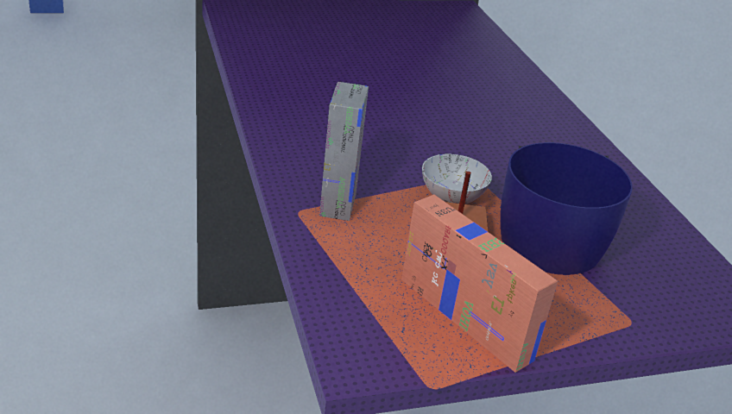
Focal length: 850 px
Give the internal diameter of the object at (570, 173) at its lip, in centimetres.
13.3

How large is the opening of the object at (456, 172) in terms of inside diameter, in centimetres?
8.3

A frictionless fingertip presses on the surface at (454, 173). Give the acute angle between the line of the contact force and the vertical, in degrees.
54

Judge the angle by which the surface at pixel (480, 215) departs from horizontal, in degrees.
0

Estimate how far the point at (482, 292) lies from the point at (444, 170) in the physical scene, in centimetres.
29.4

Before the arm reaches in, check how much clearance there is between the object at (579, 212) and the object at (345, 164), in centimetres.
16.8

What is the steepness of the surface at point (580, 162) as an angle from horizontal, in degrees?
89

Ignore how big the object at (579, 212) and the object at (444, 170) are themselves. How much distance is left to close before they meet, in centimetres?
2.9

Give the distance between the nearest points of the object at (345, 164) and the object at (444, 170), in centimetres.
7.9

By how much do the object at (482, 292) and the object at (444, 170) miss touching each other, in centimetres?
12.2

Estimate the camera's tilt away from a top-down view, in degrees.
56

